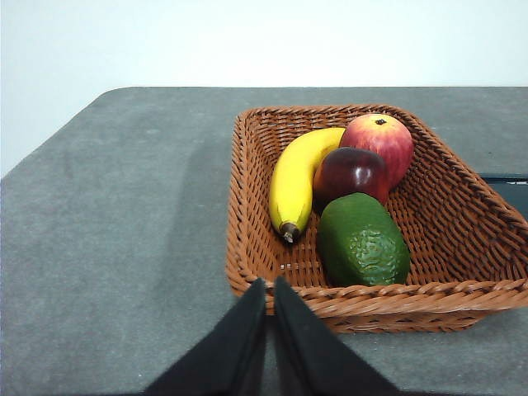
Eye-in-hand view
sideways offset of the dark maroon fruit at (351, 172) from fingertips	Right by 2.5 inches
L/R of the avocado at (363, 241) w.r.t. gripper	Right
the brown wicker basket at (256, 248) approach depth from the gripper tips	4.7 inches
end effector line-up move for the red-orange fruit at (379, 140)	Right by 3.8 inches; up by 0.1 inches
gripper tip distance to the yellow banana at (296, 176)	8.2 inches
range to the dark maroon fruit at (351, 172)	11.9 inches
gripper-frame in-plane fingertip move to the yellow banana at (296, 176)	Right by 0.9 inches; down by 1.0 inches
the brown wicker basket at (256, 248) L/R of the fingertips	Left
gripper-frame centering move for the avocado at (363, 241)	Right by 2.3 inches; down by 1.5 inches
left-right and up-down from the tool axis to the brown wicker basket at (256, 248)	Left by 0.4 inches; down by 1.9 inches
